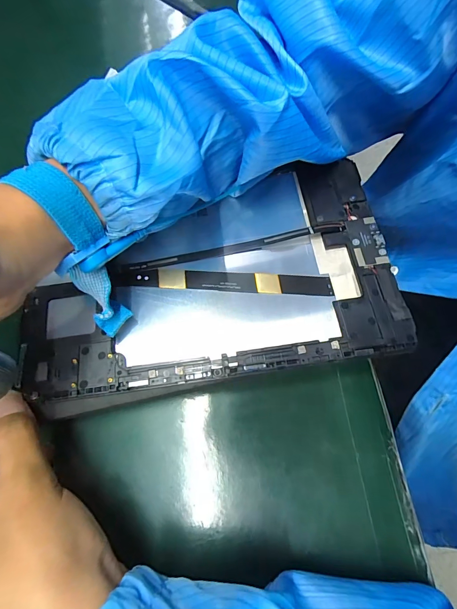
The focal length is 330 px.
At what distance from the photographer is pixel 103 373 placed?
0.636 ft

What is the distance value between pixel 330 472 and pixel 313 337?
0.081m

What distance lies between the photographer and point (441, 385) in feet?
0.835

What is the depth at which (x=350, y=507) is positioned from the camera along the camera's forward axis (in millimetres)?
189

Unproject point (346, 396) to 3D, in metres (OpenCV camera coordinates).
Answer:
(0.076, 0.059, 0.209)

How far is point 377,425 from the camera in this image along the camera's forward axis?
20.5cm

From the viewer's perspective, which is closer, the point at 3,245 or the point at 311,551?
the point at 3,245

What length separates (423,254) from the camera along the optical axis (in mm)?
282

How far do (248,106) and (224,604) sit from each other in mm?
222

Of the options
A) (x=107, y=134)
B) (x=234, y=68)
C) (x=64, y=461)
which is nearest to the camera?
(x=107, y=134)

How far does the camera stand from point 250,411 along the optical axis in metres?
0.211

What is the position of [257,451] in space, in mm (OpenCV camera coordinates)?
(18, 91, 202)

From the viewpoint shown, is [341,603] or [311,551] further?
[311,551]

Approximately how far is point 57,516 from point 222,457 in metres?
0.092

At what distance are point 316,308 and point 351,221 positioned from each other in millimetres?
71

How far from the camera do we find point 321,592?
15.0 centimetres

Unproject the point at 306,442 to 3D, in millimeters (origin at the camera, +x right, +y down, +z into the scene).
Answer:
(49, 86, 203)

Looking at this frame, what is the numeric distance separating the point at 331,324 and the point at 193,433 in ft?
0.360

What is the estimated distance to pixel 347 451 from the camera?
198 mm

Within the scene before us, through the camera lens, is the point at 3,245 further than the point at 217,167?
No

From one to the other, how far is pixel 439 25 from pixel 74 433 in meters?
0.308

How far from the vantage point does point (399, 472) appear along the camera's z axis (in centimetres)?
19.3

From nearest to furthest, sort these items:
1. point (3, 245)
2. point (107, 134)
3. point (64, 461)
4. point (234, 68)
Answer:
point (3, 245) → point (107, 134) → point (234, 68) → point (64, 461)
